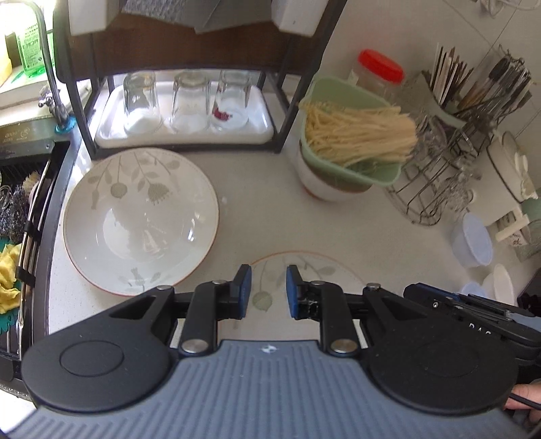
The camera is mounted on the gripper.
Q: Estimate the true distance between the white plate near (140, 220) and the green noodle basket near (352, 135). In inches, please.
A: 10.9 inches
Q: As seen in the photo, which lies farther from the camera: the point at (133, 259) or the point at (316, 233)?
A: the point at (316, 233)
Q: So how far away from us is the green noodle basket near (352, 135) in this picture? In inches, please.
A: 11.2 inches
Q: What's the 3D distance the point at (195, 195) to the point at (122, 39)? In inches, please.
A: 9.7 inches
